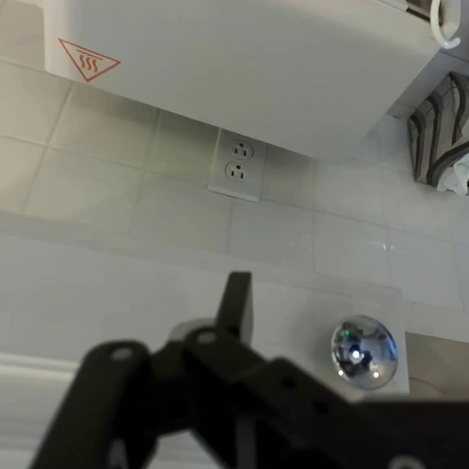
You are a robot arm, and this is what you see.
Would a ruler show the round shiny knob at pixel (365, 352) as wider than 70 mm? No.
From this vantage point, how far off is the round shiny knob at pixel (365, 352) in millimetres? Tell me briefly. 210 mm from the camera.
